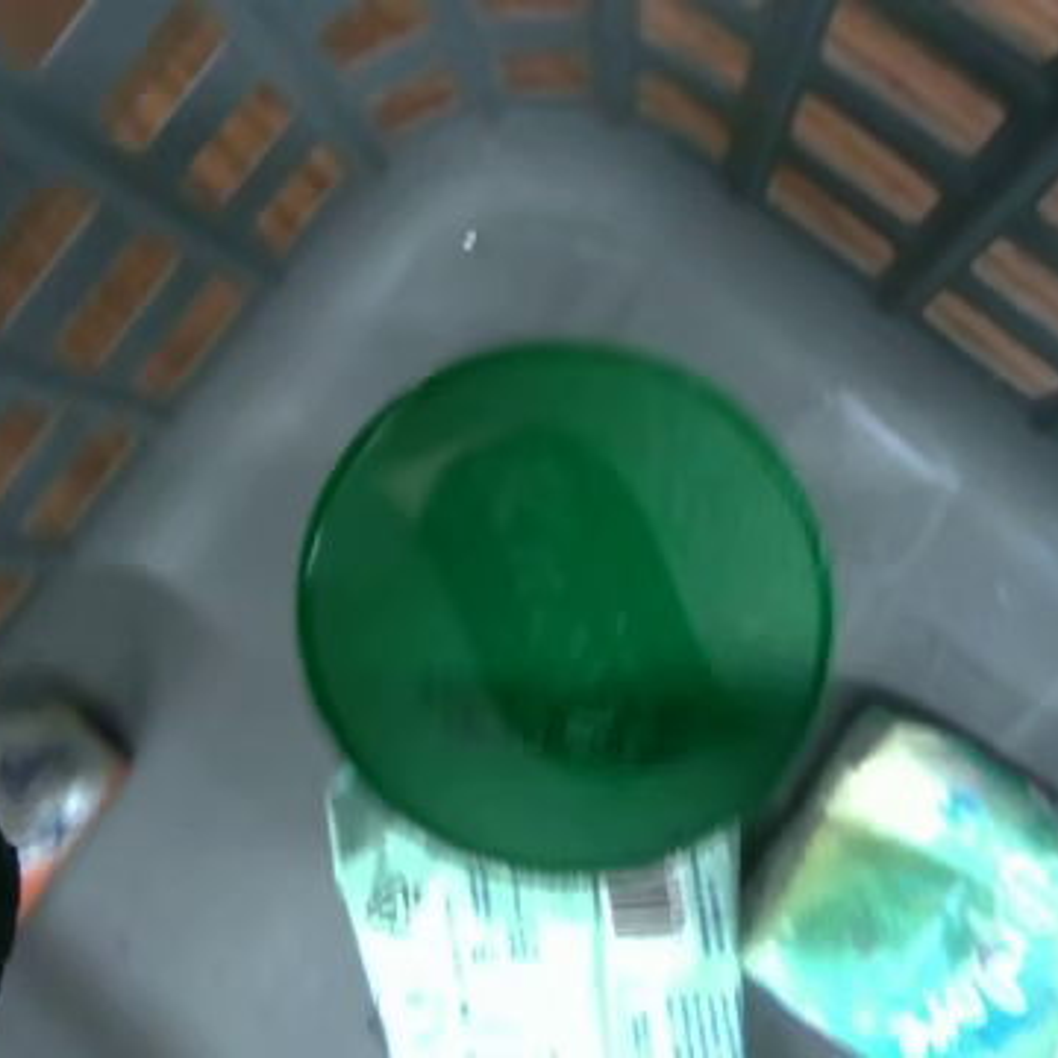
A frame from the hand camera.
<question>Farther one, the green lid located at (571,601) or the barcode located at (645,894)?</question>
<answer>Given the green lid located at (571,601) and the barcode located at (645,894), the farther one from the lens is the barcode.</answer>
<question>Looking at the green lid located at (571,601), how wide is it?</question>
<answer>In reality, the green lid located at (571,601) is 64 mm wide.</answer>
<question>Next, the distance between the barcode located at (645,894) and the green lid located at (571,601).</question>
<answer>The distance of the barcode located at (645,894) from the green lid located at (571,601) is about 87 mm.</answer>
